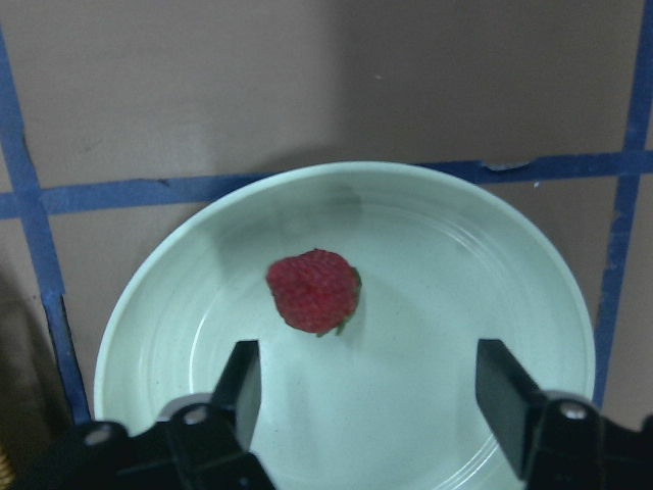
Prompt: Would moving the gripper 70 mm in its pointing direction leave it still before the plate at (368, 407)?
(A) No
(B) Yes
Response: (A)

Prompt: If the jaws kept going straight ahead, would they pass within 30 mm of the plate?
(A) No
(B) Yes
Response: (A)

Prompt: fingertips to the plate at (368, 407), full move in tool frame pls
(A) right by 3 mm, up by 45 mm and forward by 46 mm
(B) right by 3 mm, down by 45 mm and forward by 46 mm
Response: (B)

